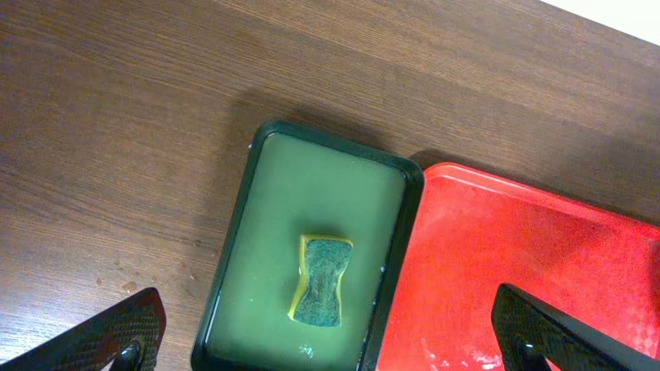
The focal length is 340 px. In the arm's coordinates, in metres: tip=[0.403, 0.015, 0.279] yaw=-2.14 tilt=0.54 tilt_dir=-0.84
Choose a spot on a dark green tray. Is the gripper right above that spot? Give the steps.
Dark green tray: at (414, 194)
Where the gripper would land: (289, 230)
Offset right in the image ≈ 0.137 m
Offset up in the image ≈ 0.042 m
Image right, in the arm's axes = (cos(yaw), sin(yaw)) = (cos(-2.14), sin(-2.14)) = (-0.539, -0.842)
Image up, in the arm's axes = (-sin(yaw), cos(yaw)) = (0.842, -0.539)
Move = offset right × image right + offset up × image up = 0.137 × (-0.539, -0.842) + 0.042 × (0.842, -0.539) = (-0.038, -0.138) m
New position = tip + move = (0.403, 0.015) + (-0.038, -0.138) = (0.365, -0.123) m
Distance to move = √((-0.038)² + (-0.138)²) = 0.143 m
Lined up (within 0.02 m)? 0.143 ≥ 0.02, so no
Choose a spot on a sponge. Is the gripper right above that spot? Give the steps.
Sponge: at (326, 250)
Where the gripper would land: (289, 230)
Offset right in the image ≈ 0.038 m
Offset up in the image ≈ -0.020 m
Image right, in the arm's axes = (cos(yaw), sin(yaw)) = (cos(-2.14), sin(-2.14)) = (-0.539, -0.842)
Image up, in the arm's axes = (-sin(yaw), cos(yaw)) = (0.842, -0.539)
Move = offset right × image right + offset up × image up = 0.038 × (-0.539, -0.842) + (-0.020) × (0.842, -0.539) = (-0.037, -0.021) m
New position = tip + move = (0.403, 0.015) + (-0.037, -0.021) = (0.366, -0.006) m
Distance to move = √((-0.037)² + (-0.021)²) = 0.043 m
Lined up (within 0.02 m)? 0.043 ≥ 0.02, so no
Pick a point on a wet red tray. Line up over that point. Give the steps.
Wet red tray: at (502, 232)
Where the gripper would land: (289, 230)
Offset right in the image ≈ 0.268 m
Offset up in the image ≈ -0.003 m
Image right, in the arm's axes = (cos(yaw), sin(yaw)) = (cos(-2.14), sin(-2.14)) = (-0.539, -0.842)
Image up, in the arm's axes = (-sin(yaw), cos(yaw)) = (0.842, -0.539)
Move = offset right × image right + offset up × image up = 0.268 × (-0.539, -0.842) + (-0.003) × (0.842, -0.539) = (-0.147, -0.224) m
New position = tip + move = (0.403, 0.015) + (-0.147, -0.224) = (0.256, -0.209) m
Distance to move = √((-0.147)² + (-0.224)²) = 0.268 m
Lined up before moving (within 0.02 m)? 0.268 ≥ 0.02, so no
